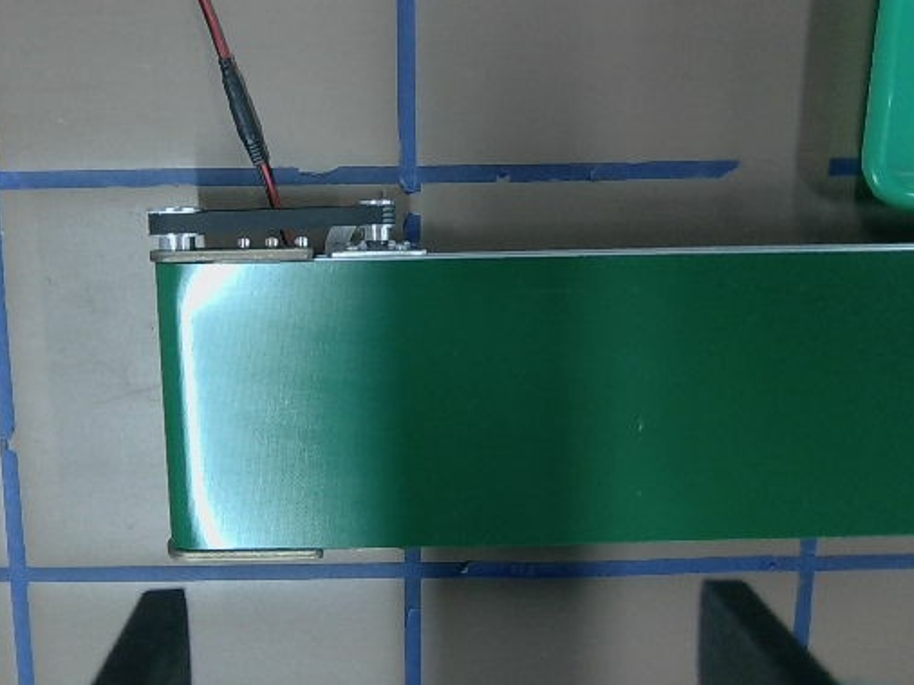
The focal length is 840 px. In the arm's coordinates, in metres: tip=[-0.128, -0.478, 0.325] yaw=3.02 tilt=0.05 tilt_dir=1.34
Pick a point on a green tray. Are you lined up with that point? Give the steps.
Green tray: pixel (905, 98)
Where the gripper would land: (399, 337)
Offset right in the image ≈ 0.285 m
Offset up in the image ≈ 0.118 m
Image right, in the arm's axes = (cos(yaw), sin(yaw)) = (cos(3.02), sin(3.02)) = (-0.993, 0.121)
Image up, in the arm's axes = (-sin(yaw), cos(yaw)) = (-0.121, -0.993)
Move = offset right * image right + offset up * image up = 0.285 * (-0.993, 0.121) + 0.118 * (-0.121, -0.993) = (-0.297, -0.083) m
Target = tip + move = (-0.128, -0.478) + (-0.297, -0.083) = (-0.425, -0.561) m
Distance to move = sqrt((-0.297)^2 + (-0.083)^2) = 0.308 m
Lined up (within 0.02 m)? 0.308 >= 0.02, so no
